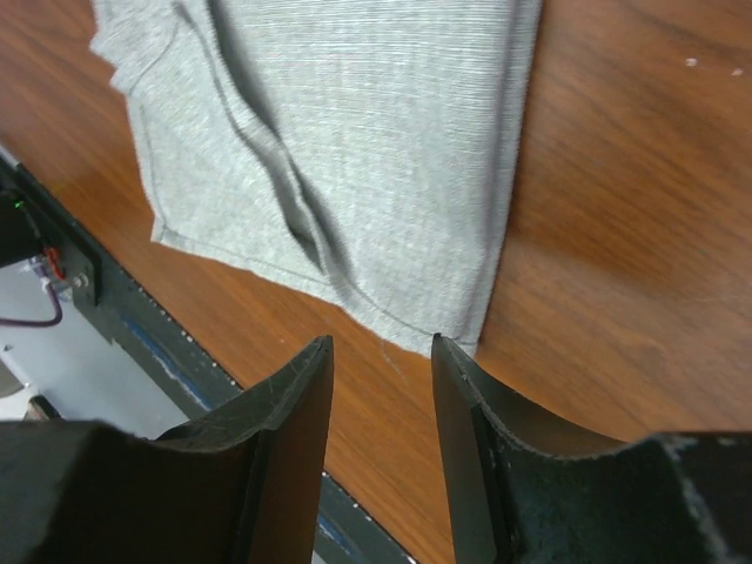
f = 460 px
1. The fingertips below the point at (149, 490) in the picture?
no
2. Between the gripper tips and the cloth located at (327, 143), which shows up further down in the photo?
the gripper tips
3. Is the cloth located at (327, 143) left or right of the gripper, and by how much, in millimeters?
left 26 mm
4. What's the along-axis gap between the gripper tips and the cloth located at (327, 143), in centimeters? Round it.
11 cm
